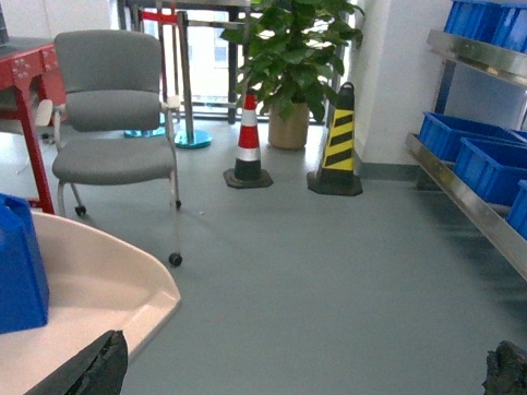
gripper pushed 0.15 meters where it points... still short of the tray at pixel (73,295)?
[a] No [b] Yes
b
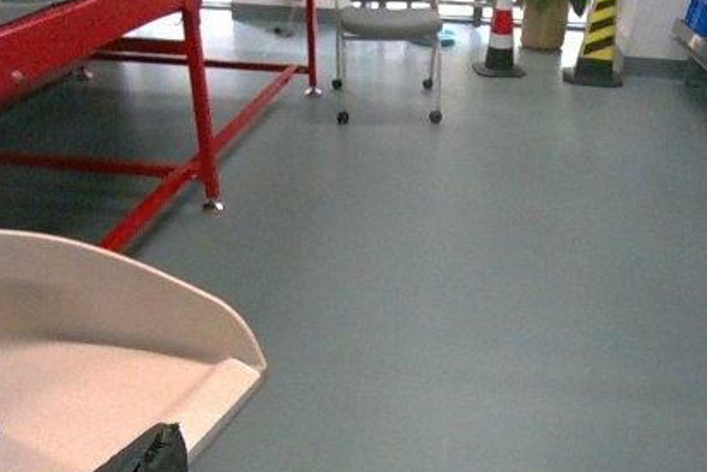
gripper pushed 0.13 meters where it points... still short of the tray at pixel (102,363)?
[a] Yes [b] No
a
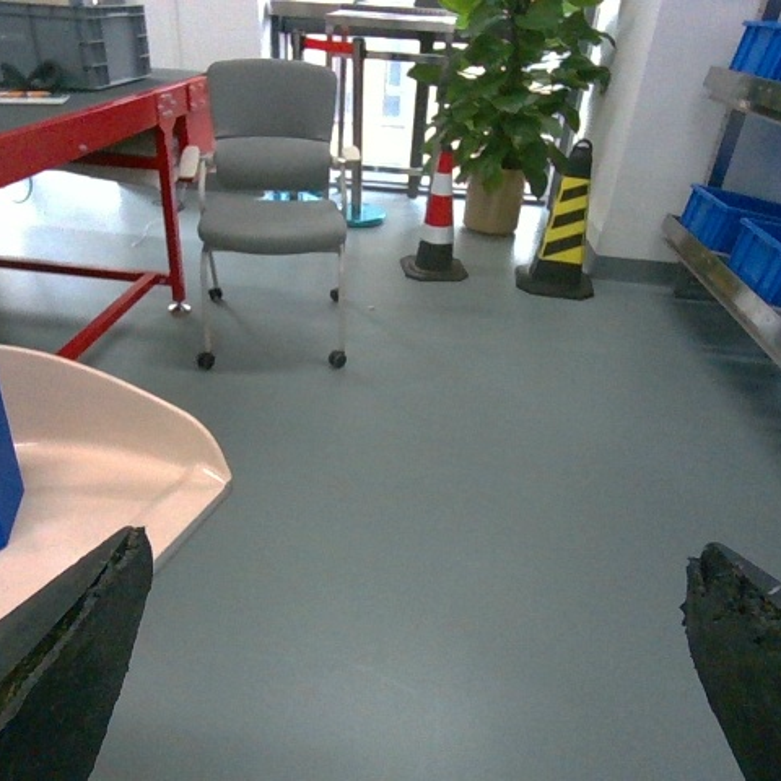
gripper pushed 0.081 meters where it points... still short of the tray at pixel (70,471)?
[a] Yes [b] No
a
